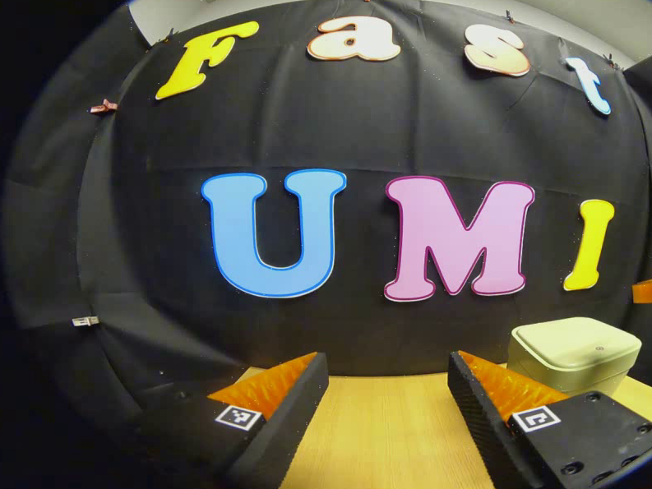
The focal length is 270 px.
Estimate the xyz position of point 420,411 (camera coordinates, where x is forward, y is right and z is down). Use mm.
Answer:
(491, 200, 468)

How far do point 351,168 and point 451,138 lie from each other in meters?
0.243

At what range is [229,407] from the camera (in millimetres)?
76

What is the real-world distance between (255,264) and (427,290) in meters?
0.386

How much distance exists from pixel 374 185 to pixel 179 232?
0.475 meters

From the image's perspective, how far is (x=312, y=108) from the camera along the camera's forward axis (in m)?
0.518

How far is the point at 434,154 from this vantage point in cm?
50.2

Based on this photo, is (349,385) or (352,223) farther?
(349,385)

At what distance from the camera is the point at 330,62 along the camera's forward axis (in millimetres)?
505

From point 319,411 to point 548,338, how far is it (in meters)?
0.554

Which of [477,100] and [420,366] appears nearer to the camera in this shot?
[477,100]

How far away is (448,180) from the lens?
504 mm

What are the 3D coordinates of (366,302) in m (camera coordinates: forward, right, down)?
(0.572, 0.087, 0.147)

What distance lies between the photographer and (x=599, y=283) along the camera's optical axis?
1.538 ft

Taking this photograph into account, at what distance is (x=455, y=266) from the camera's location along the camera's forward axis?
523 millimetres

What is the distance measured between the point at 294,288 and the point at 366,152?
361 mm

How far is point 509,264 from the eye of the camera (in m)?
0.506

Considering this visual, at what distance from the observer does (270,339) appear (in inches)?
25.41

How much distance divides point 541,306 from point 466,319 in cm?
22.3

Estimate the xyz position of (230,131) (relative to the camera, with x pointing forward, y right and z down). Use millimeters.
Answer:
(539, -238, -292)
